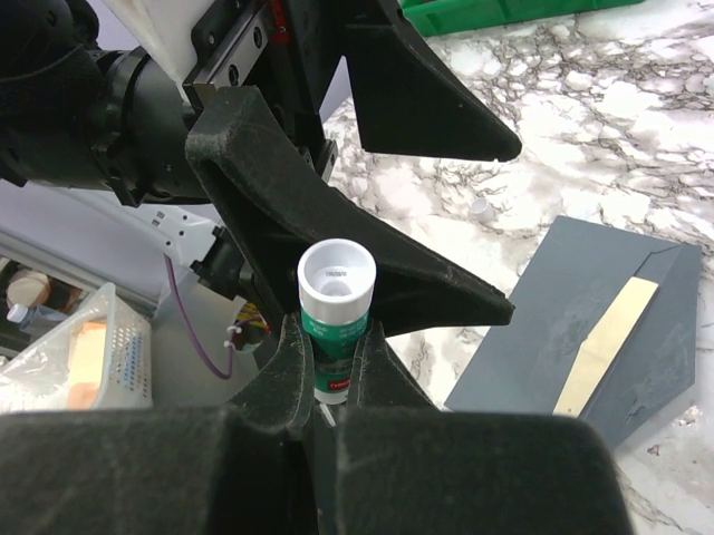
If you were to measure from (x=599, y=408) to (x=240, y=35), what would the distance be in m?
0.349

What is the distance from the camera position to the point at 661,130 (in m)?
0.414

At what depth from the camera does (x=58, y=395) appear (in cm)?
81.0

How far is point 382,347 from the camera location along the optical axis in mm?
114

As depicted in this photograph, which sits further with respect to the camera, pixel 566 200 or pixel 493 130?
pixel 566 200

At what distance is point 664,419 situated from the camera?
312 mm

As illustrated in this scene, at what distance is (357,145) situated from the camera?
2.303 ft

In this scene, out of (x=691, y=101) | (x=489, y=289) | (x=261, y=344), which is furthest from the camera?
(x=261, y=344)

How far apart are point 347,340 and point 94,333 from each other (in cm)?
81.3

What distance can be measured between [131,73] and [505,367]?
1.182 ft

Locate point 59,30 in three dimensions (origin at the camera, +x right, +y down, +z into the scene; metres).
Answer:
(-0.099, -0.079, 0.142)

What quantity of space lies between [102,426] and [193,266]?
1.656 ft

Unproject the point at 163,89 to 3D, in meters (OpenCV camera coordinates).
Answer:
(-0.067, -0.062, 0.148)

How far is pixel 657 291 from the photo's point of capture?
1.151ft

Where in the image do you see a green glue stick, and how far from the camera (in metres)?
(334,303), 0.110 metres

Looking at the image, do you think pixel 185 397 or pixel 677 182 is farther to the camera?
pixel 185 397

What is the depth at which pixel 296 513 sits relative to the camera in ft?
0.219

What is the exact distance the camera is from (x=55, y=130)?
15.9cm
